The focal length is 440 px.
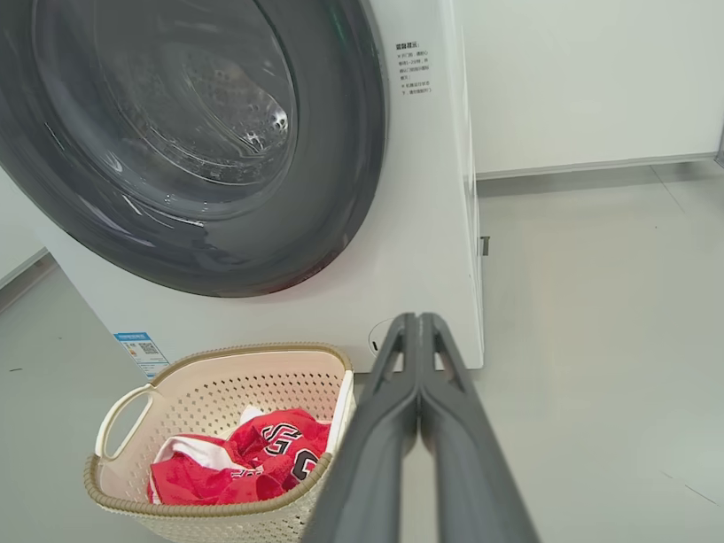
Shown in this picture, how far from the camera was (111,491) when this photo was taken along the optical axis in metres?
0.466

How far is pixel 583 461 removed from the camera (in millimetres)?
481

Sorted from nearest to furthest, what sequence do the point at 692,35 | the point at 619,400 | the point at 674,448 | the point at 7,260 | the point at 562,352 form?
the point at 674,448, the point at 619,400, the point at 562,352, the point at 692,35, the point at 7,260

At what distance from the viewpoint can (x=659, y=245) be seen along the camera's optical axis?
788 millimetres

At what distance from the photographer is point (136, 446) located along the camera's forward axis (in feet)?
1.721

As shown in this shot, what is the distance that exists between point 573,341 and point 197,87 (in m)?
0.605

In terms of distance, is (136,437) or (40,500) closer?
(136,437)

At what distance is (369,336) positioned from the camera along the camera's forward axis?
1.957 feet

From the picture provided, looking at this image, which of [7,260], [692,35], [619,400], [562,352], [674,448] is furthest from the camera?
[7,260]

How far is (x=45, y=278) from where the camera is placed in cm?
127.0

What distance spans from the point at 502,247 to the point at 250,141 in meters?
0.583

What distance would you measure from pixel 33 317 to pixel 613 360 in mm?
1263

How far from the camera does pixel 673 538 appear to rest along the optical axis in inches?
15.49

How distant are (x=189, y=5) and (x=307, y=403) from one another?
477 mm

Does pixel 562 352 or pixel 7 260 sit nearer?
pixel 562 352

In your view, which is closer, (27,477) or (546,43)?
(27,477)

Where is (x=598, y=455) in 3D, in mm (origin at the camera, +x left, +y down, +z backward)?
(-279, 218, -484)

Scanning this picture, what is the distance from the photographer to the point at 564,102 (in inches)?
36.06

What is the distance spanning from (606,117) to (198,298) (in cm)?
89.4

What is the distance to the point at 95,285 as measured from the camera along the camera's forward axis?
2.107ft

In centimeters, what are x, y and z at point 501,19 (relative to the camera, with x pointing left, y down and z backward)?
(-27.6, -50.1, -85.4)

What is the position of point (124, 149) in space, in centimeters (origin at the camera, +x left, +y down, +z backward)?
(28.2, -14.5, -54.4)

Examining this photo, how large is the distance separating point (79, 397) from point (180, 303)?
0.361m
